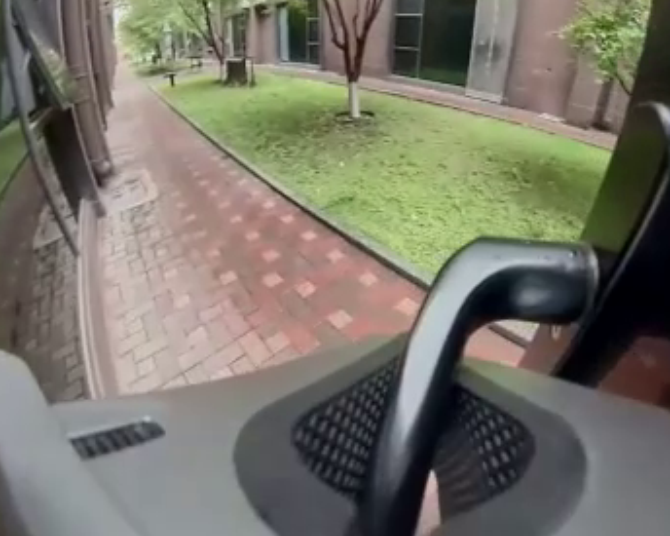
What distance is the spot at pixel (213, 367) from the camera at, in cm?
Estimated at 139.2 cm.
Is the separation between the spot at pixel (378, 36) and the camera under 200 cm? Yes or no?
No
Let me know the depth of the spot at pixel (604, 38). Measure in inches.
39.0 in or so.
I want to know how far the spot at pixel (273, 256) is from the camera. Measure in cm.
Roughly 192.3 cm from the viewpoint.
